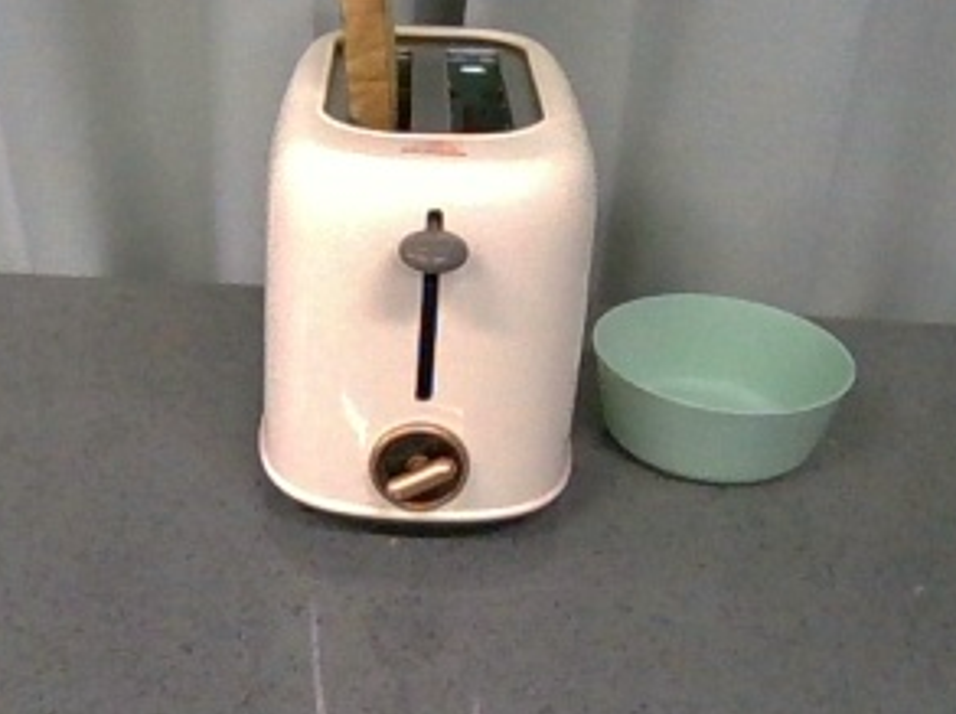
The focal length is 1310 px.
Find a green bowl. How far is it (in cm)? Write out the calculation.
Position in the image: (716, 412)
Edge pixels: (601, 387), (846, 387)
Size in pixels = 846 - 601 = 245 px
Physical size ≈ 11.3 cm
Depth = focal length · physical size / size in pixels = 1310 · 11.3 / 245 = 60.4 cm
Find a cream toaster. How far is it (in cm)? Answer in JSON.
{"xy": [432, 239], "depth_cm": 46.0}
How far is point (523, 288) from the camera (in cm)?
48.5
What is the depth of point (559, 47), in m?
0.685
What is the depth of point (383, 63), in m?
0.526
